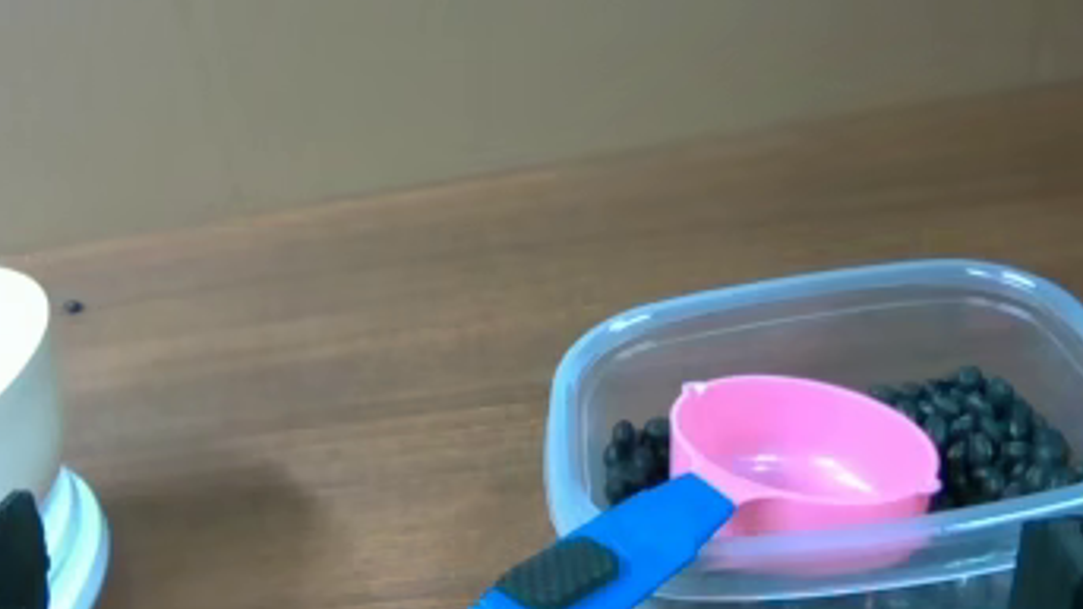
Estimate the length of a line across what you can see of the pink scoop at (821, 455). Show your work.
Physical size ≈ 7.4 cm
Edges: (670, 455), (936, 455)
Size in the image = 936 - 670 = 266 px
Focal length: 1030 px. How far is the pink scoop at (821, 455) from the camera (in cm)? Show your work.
Depth = focal length · physical size / size in the image = 1030 · 7.4 / 266 = 28.7 cm
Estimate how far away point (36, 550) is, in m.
0.093
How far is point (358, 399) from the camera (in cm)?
45.2
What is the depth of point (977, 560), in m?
0.232
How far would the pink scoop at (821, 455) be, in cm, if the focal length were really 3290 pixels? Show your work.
Depth = focal length · physical size / size in the image = 3290 · 7.4 / 266 = 91.5 cm
